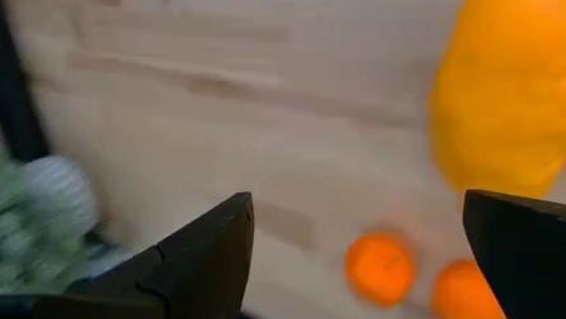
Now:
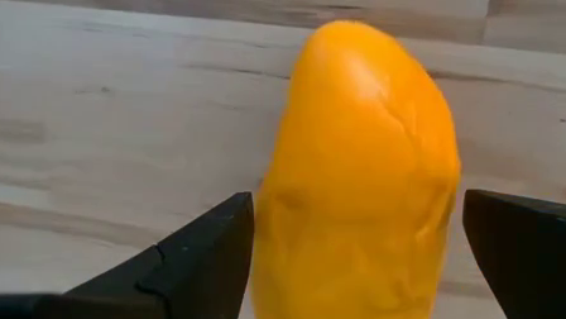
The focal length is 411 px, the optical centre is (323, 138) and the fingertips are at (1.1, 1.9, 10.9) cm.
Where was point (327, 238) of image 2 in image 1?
[489, 83]
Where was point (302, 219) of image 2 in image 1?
[472, 72]
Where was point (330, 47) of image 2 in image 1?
out of view
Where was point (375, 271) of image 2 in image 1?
[526, 105]
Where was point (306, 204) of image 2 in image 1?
[479, 61]
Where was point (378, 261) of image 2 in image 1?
[527, 100]
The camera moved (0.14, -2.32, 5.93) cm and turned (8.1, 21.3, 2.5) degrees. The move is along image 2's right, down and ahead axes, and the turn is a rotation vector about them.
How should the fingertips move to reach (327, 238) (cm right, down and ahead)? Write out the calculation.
Same point in image 1: (489, 83)
Lens distortion: small
Corrected for the turn = (489, 83) rotated by (-8.1, -21.3, -2.5) degrees = (326, 140)
Parallax in y = 140 − 238 = -98 px
Pixels from centre = 140 − 138 = 2 px
Depth = (focal length × move down − pixels from centre × move ahead) / parallax = (411 × (-2.32) − 2 × 5.93) / (-98) = (-953.52 − 11.86) / (-98) = -965.38 / (-98) = 9.9 cm
Right of the camera = (x − centre x) × depth / focal length = (327 − 323) × 9.9 / 411 = 0.1 cm
Down from the camera = (y − centre y) × depth / focal length = (238 − 138) × 9.9 / 411 = 2.4 cm
Offset = (right, down, depth) − fingertips = (0.1, 2.4, 9.9) − (1.1, 1.9, 10.9) = (-1.0, 0.5, -1.0) cm
Between the fingers? yes
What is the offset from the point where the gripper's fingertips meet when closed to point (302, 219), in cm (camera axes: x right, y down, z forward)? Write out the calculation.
Same point in image 1: (472, 72)
Lens distortion: small
Corrected for the turn = (472, 72) rotated by (-8.1, -21.3, -2.5) degrees = (311, 131)
Parallax in y = 131 − 219 = -88 px
Pixels from centre = 131 − 138 = -7 px
Depth = (focal length × move down − pixels from centre × move ahead) / parallax = (411 × (-2.32) − (-7) × 5.93) / (-88) = (-953.52 − (-41.51)) / (-88) = -912.01 / (-88) = 10.4 cm
Right of the camera = (x − centre x) × depth / focal length = (302 − 323) × 10.4 / 411 = -0.5 cm
Down from the camera = (y − centre y) × depth / focal length = (219 − 138) × 10.4 / 411 = 2.0 cm
Offset = (right, down, depth) − fingertips = (-0.5, 2.0, 10.4) − (1.1, 1.9, 10.9) = (-1.6, 0.1, -0.5) cm
Between the fingers? yes
